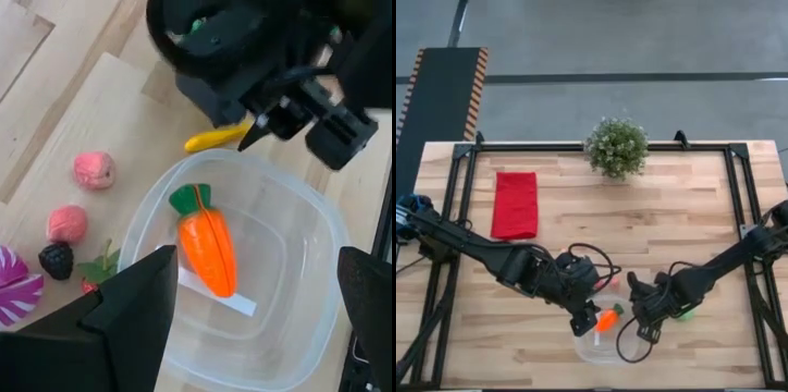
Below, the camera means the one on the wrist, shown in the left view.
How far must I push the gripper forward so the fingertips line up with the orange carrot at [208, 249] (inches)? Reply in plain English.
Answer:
Counting only the direction the gripper points, the orange carrot at [208, 249] is ahead of the jaw tips by 5.5 in.
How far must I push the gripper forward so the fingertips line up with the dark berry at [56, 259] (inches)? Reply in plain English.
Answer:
Counting only the direction the gripper points, the dark berry at [56, 259] is ahead of the jaw tips by 4.8 in.
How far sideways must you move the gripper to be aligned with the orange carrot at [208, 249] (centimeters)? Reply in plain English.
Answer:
To be in line with the orange carrot at [208, 249], the fingertips should slide 2.5 cm to the left.
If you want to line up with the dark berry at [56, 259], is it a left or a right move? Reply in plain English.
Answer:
To center on the dark berry at [56, 259], the arm must translate left.
